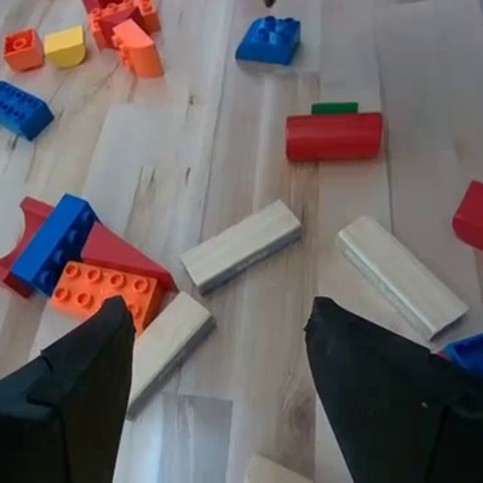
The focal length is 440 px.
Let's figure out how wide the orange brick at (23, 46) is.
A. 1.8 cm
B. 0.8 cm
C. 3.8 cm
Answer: C
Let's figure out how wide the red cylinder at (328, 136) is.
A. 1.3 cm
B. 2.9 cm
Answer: B
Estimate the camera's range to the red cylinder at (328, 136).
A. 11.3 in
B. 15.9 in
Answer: A
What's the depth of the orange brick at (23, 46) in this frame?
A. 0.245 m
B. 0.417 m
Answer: B
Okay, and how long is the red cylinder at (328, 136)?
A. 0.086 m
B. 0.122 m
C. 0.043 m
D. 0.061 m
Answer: D
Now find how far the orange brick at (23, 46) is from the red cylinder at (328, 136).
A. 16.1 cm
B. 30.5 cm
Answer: B
